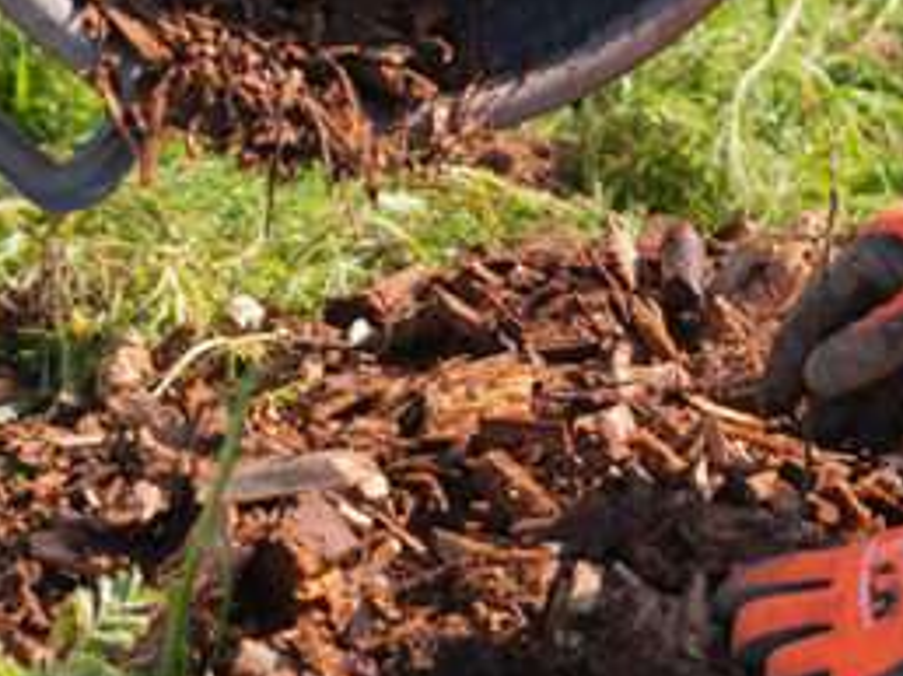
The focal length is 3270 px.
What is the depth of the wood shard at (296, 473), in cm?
225.4
